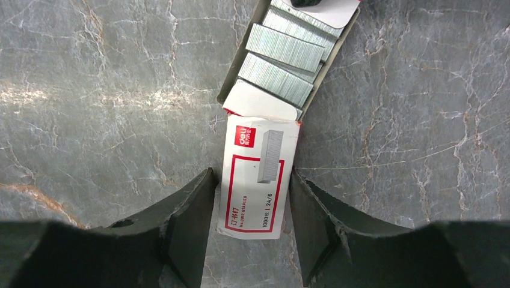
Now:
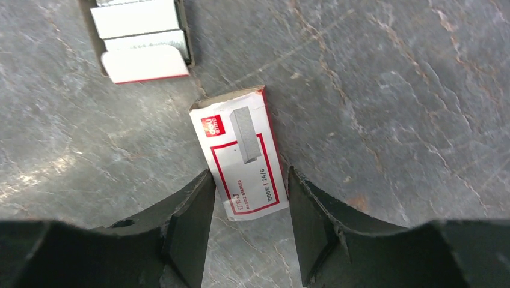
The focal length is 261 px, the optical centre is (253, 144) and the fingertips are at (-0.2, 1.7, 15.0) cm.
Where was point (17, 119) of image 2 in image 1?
[87, 103]
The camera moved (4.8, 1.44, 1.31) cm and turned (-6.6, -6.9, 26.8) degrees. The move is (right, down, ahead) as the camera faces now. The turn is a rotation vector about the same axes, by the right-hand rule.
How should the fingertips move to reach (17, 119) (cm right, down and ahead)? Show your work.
Match in image 1: (87, 103)
Lens distortion: small
With the camera's turn undone = (87, 103) rotated by (6.6, 6.9, -26.8) degrees = (119, 145)
Shift in x = 119 - 17 = 102 px
Pixels from centre = 119 - 253 = -134 px
Depth = (focal length * move right - pixels from centre * move ahead) / shift = (261 * 4.8 - (-134) * 1.31) / 102 = (1252.8 - (-175.54)) / 102 = 1428.34 / 102 = 14.0 cm
Right of the camera ≈ -12.8 cm
Down from the camera ≈ -1.4 cm
Offset = (right, down, depth) - fingertips = (-12.8, -1.4, 14.0) - (-0.2, 1.7, 15.0) = (-12.6, -3.1, -1.0) cm
Between the fingers? no
